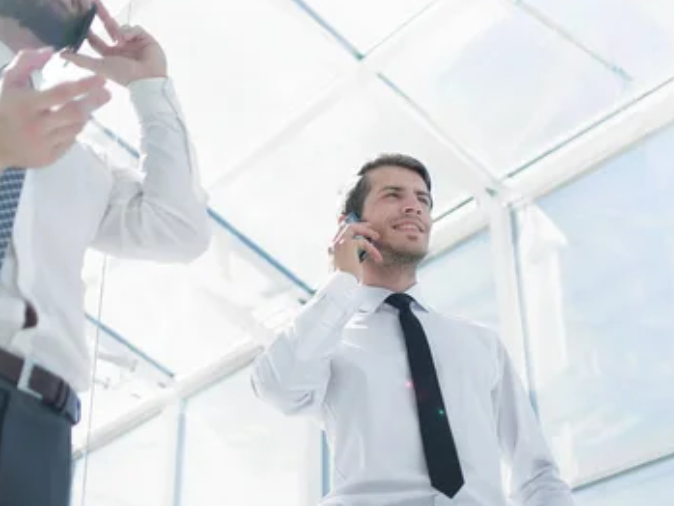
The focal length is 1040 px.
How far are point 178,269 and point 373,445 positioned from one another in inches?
162

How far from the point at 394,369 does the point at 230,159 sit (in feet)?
11.1

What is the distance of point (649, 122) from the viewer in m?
4.12

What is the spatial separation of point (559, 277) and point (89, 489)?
3.67 metres

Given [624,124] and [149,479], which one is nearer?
[624,124]

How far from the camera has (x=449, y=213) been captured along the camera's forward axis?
5.03 meters

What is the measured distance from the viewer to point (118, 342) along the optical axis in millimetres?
6448

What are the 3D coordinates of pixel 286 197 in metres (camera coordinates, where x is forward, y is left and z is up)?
(5.29, 0.26, 0.28)

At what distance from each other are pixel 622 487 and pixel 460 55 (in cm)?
188

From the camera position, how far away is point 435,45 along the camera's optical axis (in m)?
4.43

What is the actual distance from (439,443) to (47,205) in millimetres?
858

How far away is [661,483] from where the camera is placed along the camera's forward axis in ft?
11.8

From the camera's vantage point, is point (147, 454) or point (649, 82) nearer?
point (649, 82)

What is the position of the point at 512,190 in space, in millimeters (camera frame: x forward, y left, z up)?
(4688, -786, 280)

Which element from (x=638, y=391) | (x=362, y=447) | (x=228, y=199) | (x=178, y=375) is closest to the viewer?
(x=362, y=447)

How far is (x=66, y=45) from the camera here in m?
1.43

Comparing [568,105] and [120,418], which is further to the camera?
[120,418]

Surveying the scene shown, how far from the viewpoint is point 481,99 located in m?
4.53

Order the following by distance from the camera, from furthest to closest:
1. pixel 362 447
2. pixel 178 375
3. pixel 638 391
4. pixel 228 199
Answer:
pixel 178 375 > pixel 228 199 > pixel 638 391 > pixel 362 447

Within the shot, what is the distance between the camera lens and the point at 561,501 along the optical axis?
197 centimetres

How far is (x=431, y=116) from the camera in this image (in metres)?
4.64

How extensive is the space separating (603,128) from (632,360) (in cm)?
102

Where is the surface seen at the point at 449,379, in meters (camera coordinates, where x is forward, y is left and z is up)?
(1.96, -0.21, -0.24)
